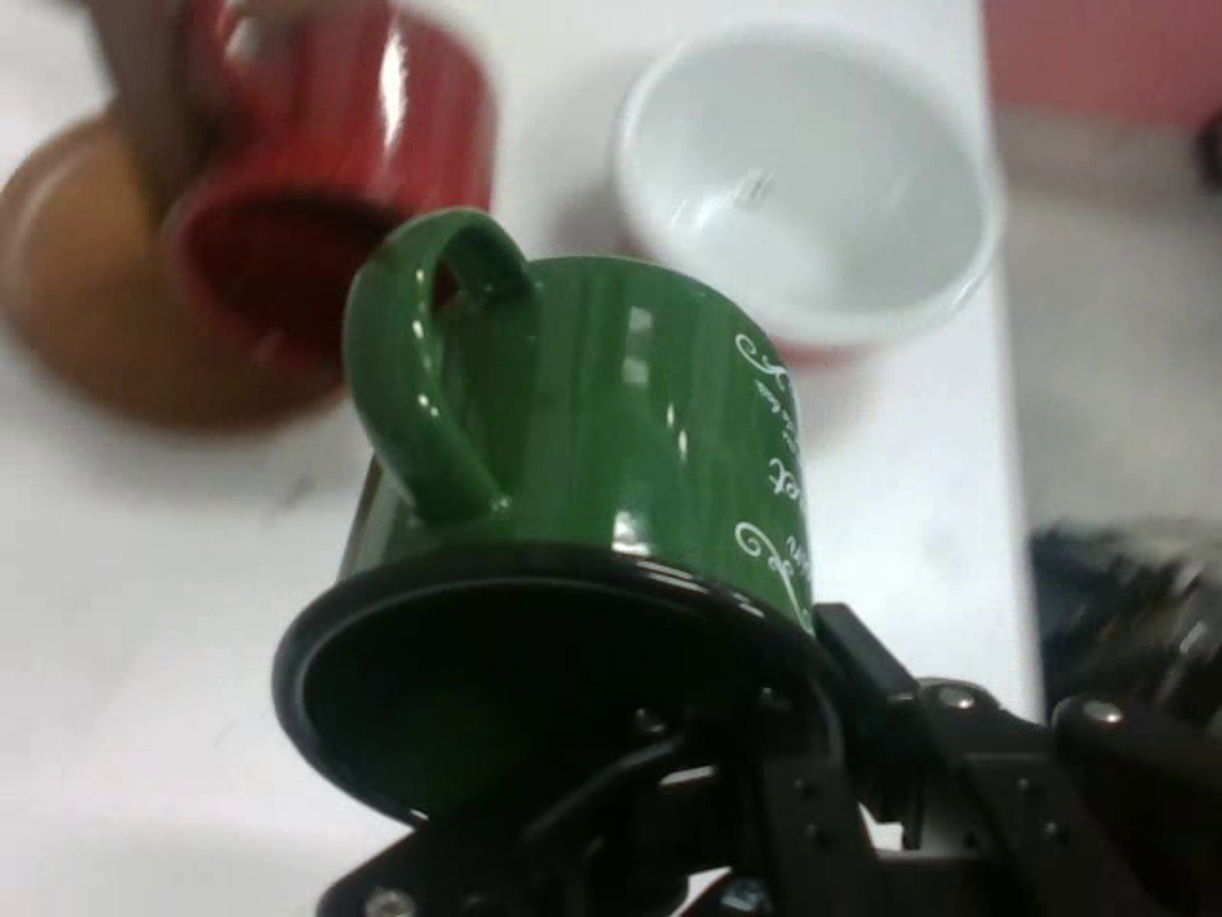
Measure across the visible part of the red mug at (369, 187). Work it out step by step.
True size ≈ 8.5 cm
Opposite edges: (207, 171), (488, 199)
Size in pixels = √((488 - 207)² + (199 - 171)²) = 282 px
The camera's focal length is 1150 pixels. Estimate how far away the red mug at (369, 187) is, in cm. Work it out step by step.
Depth = focal length · true size / size in pixels = 1150 · 8.5 / 282 = 34.7 cm
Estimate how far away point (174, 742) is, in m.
0.375
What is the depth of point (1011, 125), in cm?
157.2
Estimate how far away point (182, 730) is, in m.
0.377
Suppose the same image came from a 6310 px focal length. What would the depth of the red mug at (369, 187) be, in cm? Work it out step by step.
Depth = focal length · true size / size in pixels = 6310 · 8.5 / 282 = 190.2 cm
